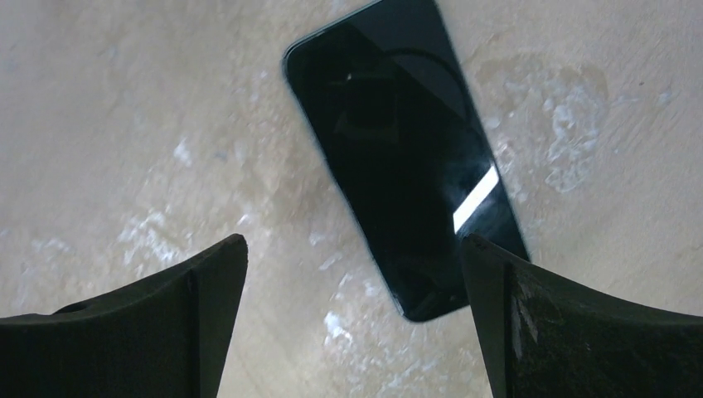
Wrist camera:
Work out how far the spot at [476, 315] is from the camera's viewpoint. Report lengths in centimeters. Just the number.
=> 13.2
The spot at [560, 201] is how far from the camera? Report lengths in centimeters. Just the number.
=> 17.7
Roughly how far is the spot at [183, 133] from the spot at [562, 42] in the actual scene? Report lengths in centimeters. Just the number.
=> 17.7
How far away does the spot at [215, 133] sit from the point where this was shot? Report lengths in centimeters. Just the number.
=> 16.9
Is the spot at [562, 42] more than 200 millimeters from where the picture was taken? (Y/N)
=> N
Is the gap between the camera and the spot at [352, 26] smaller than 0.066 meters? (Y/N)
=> N
